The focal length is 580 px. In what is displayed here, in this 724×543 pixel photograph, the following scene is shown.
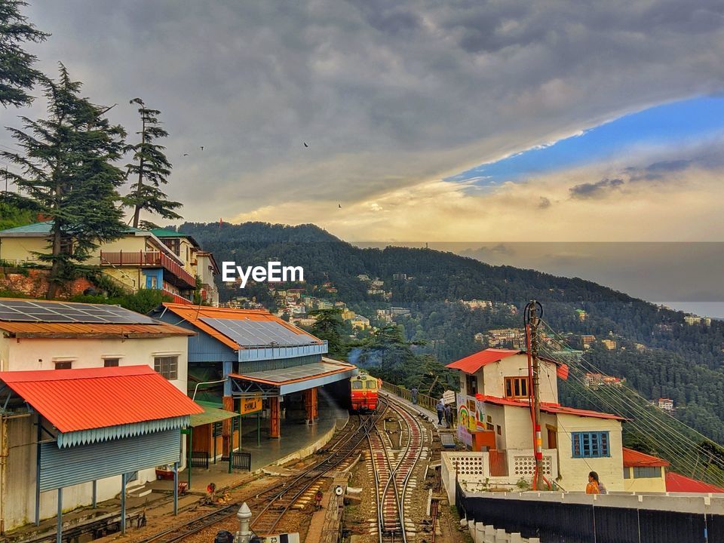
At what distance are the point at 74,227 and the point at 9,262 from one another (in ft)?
13.0

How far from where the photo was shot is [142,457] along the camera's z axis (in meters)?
15.7

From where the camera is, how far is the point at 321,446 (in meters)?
29.2

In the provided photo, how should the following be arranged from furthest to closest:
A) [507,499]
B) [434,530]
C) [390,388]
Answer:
[390,388]
[434,530]
[507,499]

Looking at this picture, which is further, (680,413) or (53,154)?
(680,413)

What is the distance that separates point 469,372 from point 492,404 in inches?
94.0

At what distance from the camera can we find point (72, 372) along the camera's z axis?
15926 millimetres

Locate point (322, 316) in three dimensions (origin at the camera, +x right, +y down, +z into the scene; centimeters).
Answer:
(-430, 485, 6238)

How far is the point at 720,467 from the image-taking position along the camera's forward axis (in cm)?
3895

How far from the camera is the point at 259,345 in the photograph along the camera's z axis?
27.2 meters

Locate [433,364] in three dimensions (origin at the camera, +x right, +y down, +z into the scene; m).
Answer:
(6.99, 9.18, 57.19)

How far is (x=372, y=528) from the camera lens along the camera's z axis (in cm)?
1665

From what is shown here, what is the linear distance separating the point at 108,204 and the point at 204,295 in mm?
19475

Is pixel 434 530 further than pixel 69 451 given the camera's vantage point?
Yes

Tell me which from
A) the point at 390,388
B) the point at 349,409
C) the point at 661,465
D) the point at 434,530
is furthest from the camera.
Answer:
the point at 390,388

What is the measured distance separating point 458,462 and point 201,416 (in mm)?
9351

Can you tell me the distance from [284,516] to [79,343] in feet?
26.7

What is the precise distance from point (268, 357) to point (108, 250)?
14539 mm

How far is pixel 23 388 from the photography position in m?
13.7

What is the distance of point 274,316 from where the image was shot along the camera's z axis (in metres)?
37.9

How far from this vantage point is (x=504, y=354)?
26.6 metres

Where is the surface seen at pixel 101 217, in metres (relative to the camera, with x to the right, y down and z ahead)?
(-13.65, -2.82, 29.95)

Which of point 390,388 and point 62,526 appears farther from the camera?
point 390,388
